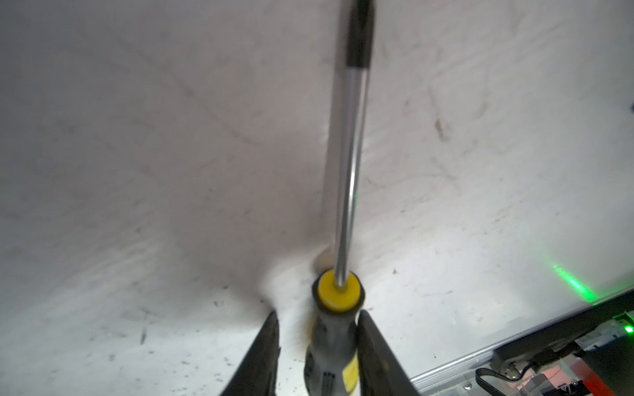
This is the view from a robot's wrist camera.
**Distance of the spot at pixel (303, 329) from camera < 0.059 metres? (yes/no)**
No.

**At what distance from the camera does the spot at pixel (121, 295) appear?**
Close to 0.069 metres.

